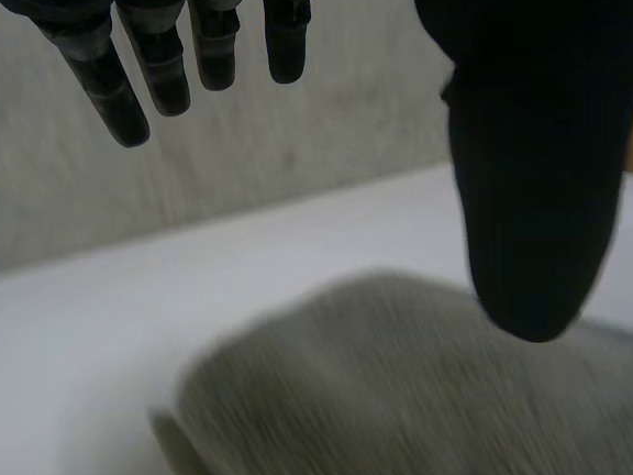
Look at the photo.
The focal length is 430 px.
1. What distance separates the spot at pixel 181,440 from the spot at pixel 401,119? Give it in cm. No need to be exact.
Roughly 73 centimetres in a straight line.
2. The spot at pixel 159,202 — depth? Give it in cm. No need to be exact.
Its depth is about 63 centimetres.
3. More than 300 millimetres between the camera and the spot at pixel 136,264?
Yes
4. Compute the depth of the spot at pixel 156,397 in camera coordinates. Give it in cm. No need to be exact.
Around 27 centimetres.
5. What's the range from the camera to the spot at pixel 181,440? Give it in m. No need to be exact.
About 0.24 metres.
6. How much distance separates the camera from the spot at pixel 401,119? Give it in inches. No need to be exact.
It's 33 inches away.
